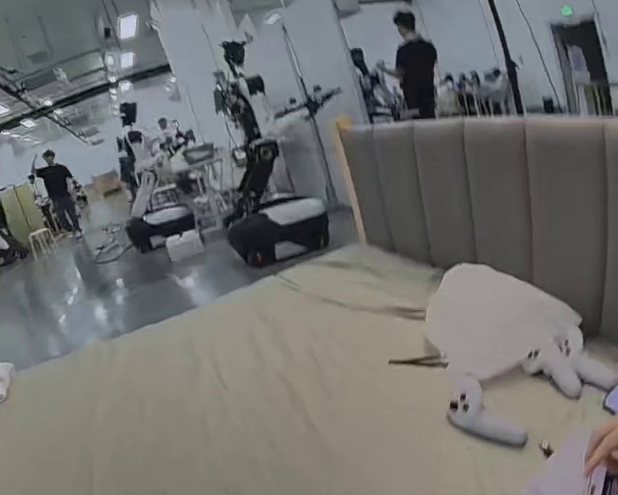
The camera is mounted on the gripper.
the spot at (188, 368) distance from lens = 84 cm.
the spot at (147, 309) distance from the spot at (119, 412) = 213 cm.
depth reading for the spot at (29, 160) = 613 cm.
